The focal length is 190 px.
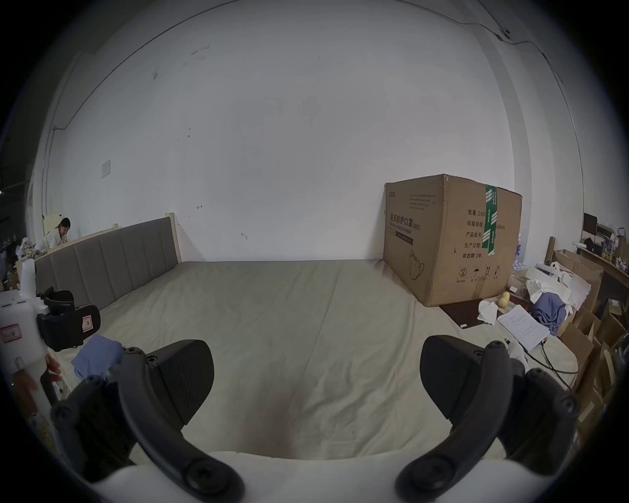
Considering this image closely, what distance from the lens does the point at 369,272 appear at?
97.4 cm

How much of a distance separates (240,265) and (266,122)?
0.929 meters

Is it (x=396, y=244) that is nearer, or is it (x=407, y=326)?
(x=407, y=326)

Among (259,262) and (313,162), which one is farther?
(259,262)

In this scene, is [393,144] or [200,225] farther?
[200,225]

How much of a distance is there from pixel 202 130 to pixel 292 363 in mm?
1458

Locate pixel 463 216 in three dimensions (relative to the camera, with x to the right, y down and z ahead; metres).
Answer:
(0.530, -0.126, 0.517)

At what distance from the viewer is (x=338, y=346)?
46.9cm

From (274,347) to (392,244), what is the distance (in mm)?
846

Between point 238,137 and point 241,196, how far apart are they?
0.406 metres

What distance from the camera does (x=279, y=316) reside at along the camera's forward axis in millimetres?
611

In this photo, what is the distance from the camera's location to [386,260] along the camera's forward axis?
3.695 feet

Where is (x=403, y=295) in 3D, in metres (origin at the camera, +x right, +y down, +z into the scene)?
(0.376, 0.186, 0.718)

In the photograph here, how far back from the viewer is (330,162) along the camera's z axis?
105.4 centimetres

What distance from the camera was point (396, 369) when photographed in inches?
14.51

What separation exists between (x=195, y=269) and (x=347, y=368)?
108.6cm

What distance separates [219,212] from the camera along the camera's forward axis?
3.749ft

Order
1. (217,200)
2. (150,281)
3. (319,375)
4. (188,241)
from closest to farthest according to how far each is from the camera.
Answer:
(319,375) < (150,281) < (217,200) < (188,241)

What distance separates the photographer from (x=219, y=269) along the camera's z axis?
3.428 ft

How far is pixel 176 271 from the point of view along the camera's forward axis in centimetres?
101.6

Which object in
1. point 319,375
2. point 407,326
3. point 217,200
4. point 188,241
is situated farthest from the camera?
point 188,241

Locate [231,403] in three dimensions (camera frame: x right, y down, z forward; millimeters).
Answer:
(-174, 319, 281)

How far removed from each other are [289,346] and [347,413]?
247mm
